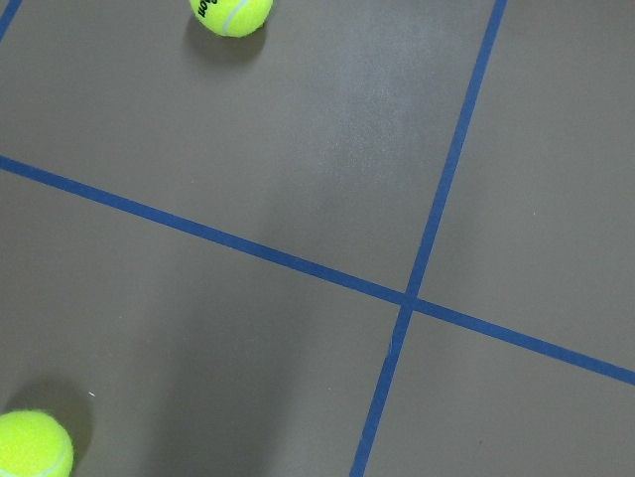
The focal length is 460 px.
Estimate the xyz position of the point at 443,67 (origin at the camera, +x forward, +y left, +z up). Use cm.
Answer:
(40.1, -11.0, 14.9)

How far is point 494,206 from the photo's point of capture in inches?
15.06

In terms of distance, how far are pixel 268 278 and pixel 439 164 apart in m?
0.17

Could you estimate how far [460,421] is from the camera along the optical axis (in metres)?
0.35

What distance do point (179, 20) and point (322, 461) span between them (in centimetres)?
38.3

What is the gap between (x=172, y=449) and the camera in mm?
342

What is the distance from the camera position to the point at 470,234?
378 millimetres

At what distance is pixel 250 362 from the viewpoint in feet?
1.16

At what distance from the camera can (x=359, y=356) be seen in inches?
14.12

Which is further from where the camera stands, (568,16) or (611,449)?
(568,16)

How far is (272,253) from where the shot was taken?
369 mm

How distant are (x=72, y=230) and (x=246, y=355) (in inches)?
6.74

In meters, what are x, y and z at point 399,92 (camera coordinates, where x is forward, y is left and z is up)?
(0.396, -0.071, 0.124)

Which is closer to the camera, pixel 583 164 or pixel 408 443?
pixel 408 443

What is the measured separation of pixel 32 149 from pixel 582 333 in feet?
1.55

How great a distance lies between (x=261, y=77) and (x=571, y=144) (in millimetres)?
273

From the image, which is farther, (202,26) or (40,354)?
(202,26)

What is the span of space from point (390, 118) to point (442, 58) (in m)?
0.07

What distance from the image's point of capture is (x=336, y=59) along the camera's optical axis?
39.9 centimetres

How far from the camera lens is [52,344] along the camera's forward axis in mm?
351

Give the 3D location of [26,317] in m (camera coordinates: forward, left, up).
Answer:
(0.353, 0.225, -0.062)
